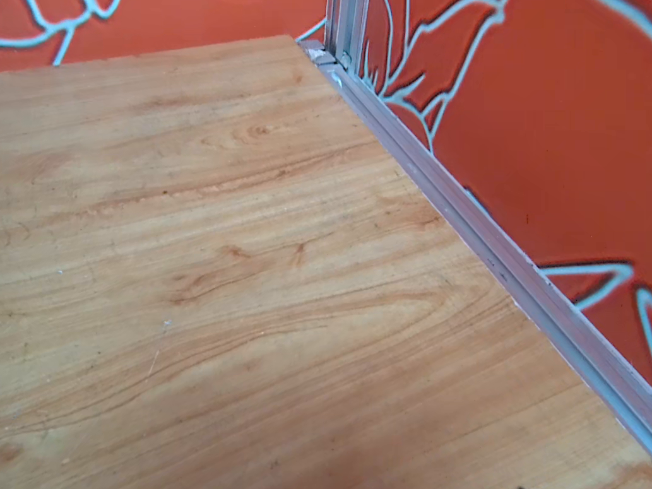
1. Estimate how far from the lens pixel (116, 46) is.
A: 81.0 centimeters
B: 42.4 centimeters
B: 42.4 centimeters
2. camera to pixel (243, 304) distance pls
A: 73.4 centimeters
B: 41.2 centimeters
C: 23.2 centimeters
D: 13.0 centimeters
C: 23.2 centimeters
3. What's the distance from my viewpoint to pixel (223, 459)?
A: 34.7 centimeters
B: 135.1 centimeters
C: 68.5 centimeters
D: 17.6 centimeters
D: 17.6 centimeters
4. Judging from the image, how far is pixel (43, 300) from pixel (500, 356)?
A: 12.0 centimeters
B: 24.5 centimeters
B: 24.5 centimeters
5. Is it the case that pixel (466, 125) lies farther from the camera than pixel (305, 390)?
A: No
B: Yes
B: Yes
